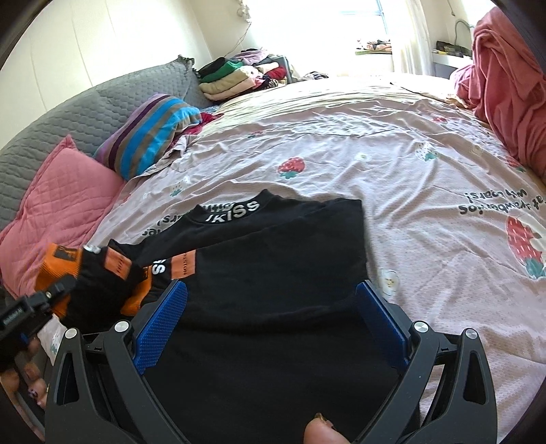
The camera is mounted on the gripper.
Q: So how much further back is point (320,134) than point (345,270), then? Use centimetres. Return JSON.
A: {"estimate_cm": 28.2}
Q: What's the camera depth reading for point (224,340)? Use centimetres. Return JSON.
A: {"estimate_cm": 18.7}
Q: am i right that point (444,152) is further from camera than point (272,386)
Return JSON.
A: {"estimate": true}
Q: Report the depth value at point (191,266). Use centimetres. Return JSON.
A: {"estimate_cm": 27.7}
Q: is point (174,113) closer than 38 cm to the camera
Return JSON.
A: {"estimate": false}
